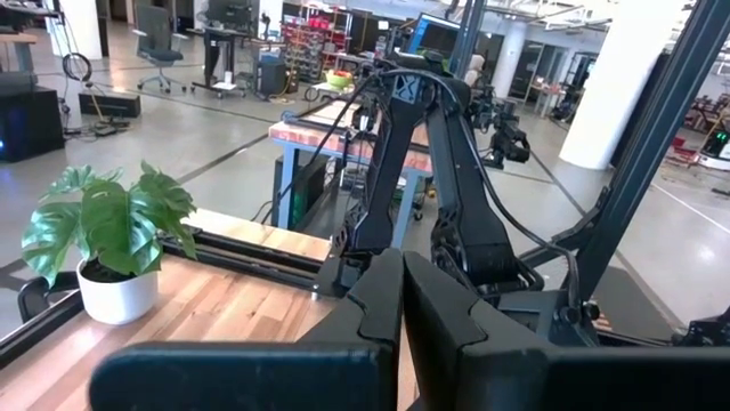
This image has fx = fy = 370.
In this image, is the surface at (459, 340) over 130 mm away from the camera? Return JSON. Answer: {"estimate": false}
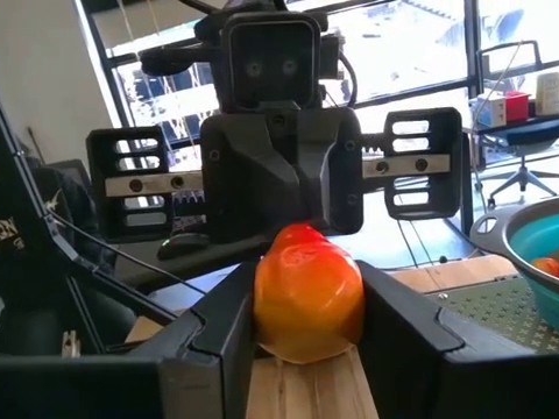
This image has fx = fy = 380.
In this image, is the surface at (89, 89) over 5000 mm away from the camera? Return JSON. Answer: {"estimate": false}
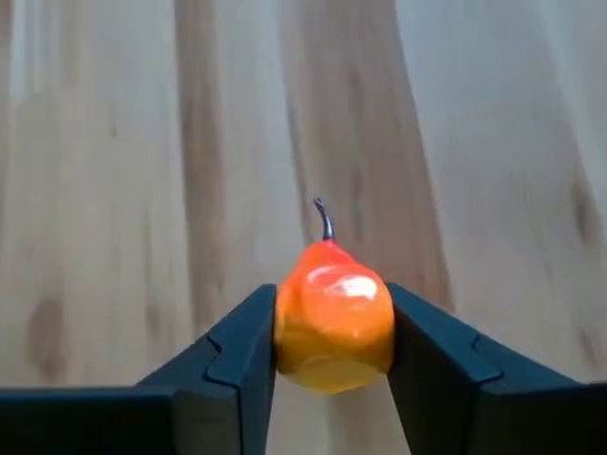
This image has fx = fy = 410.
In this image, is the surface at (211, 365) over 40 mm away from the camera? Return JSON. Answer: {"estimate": true}
